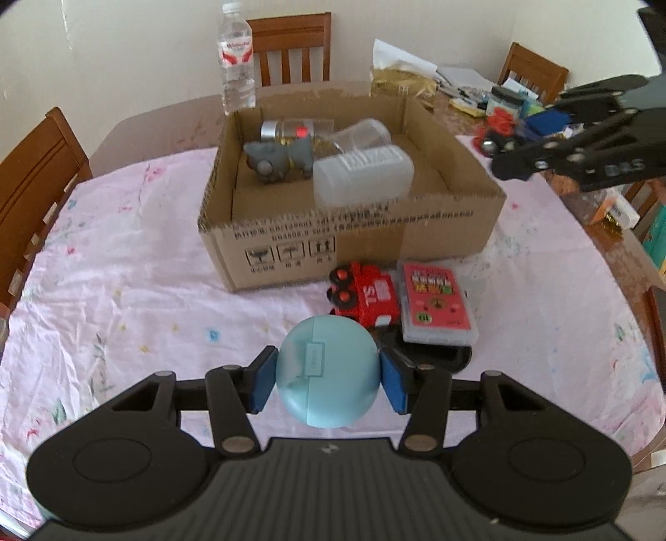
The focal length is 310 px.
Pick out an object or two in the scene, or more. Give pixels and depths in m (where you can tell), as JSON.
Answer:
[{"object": "metal-lidded jar", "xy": [287, 131], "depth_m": 0.344}, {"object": "glossy red toy truck", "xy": [362, 293], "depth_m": 0.230}, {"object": "clear jar", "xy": [362, 132]}, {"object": "pink floral tablecloth", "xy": [125, 258], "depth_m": 0.280}, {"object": "open cardboard box", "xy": [349, 233], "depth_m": 0.229}, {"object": "ribbed translucent tub", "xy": [362, 179], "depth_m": 0.243}]

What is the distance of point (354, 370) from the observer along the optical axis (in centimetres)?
13.1

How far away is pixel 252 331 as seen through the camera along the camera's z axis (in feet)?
0.788

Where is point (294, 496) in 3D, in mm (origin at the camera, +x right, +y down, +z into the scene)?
(-6, 38, 45)

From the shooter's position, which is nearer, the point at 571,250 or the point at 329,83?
the point at 571,250

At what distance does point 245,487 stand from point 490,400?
0.068 meters

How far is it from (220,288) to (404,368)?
0.647 feet

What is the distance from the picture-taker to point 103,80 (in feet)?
2.780

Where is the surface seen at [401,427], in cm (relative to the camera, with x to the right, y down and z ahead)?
(5.1, 10.3, 19.6)

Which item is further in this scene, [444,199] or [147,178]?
[147,178]

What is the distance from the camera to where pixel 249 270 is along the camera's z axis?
0.240 metres

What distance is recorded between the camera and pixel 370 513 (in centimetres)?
4.1

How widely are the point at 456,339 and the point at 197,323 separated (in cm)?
20.3

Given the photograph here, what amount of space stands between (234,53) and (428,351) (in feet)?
1.678

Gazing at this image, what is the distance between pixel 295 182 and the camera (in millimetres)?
328

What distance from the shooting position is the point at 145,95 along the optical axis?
0.984 m

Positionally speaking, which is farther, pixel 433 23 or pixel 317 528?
pixel 433 23

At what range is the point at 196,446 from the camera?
55 millimetres
